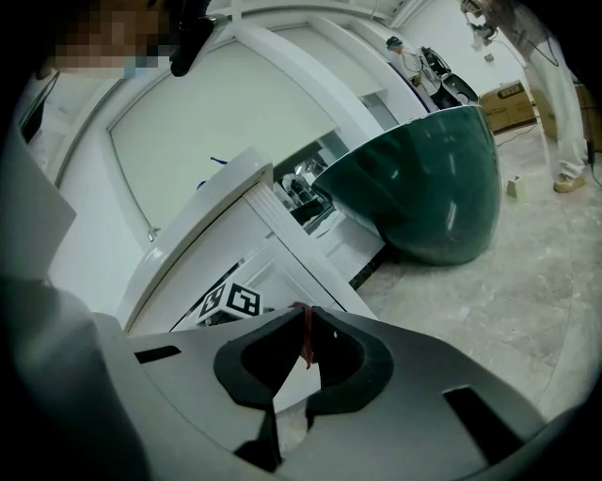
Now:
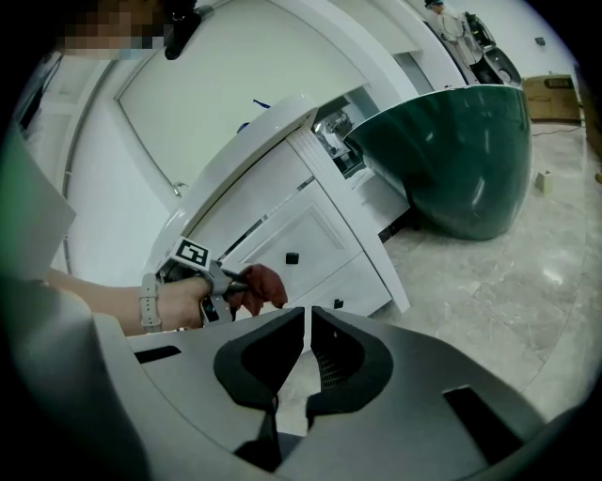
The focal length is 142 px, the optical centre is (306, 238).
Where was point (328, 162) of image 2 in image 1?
[287, 217]
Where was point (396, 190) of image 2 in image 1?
[369, 230]
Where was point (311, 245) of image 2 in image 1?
[278, 300]
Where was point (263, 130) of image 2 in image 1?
[220, 187]
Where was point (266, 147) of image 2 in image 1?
[224, 205]
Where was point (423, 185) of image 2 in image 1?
[394, 223]
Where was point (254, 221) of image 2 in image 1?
[216, 277]
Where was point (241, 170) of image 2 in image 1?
[200, 228]
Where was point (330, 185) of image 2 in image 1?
[290, 239]
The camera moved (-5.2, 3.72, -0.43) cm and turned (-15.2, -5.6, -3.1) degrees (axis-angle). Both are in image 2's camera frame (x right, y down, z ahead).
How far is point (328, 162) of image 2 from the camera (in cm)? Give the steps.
In image 1: (287, 217)
Lens distortion: small
Without the rotation = (287, 217) rotated by (15.2, 5.6, 3.1) degrees = (302, 176)
Shift in x = 302 − 328 = -26 px
Pixels from centre = 302 − 306 = -4 px
Depth = (focal length × move right − pixels from centre × move ahead) / shift = (142 × (-5.2) − (-4) × (-0.43)) / (-26) = (-738.4 − 1.72) / (-26) = -740.12 / (-26) = 28.5 cm
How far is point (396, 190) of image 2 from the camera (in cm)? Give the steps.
In image 1: (369, 230)
Lens distortion: too large to triangulate
Depth ≈ 51.9 cm
